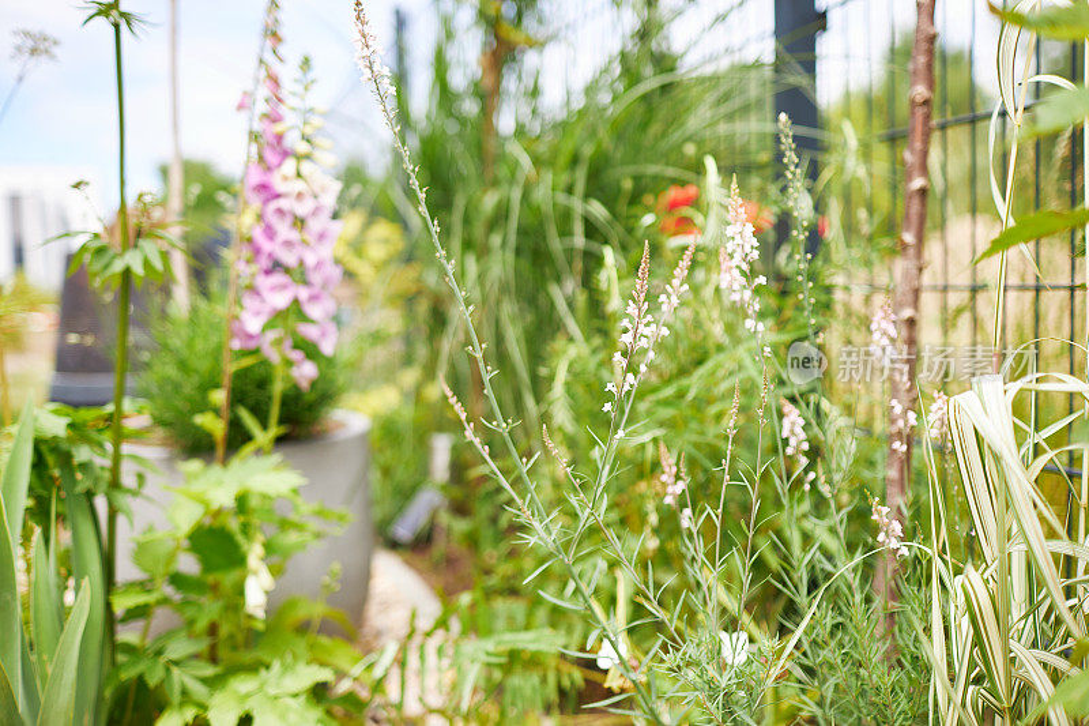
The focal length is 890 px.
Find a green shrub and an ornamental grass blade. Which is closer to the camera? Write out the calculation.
Green shrub: at (202, 376), depth ≈ 142.4 cm
Ornamental grass blade: at (1009, 480), depth ≈ 69.1 cm
Compare the depths: 69.1 < 142.4
Answer: ornamental grass blade
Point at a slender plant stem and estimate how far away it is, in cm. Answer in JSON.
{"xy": [123, 328], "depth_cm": 101.4}
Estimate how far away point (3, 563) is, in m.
0.881
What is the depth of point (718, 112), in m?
1.610
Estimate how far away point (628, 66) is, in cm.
168.0
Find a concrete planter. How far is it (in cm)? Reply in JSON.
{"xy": [324, 485], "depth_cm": 150.6}
